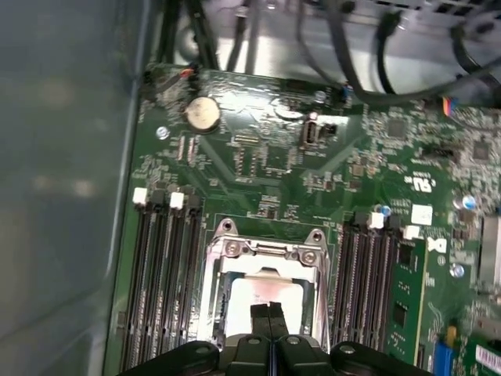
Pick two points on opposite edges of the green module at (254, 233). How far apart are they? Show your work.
Real span ~ 22.6 cm
Edge pixels: (125, 219), (481, 259)
Span in the image = sqrt((481 - 125)**2 + (259 - 219)**2) = 358 px
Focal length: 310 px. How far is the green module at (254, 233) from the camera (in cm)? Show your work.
Depth = focal length * real span / span in the image = 310 * 22.6 / 358 = 19.6 cm
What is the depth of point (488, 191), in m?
0.199
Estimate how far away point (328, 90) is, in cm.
19.7
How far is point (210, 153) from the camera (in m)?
0.192
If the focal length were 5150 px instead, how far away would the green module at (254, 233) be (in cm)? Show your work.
Depth = focal length * real span / span in the image = 5150 * 22.6 / 358 = 325.1 cm
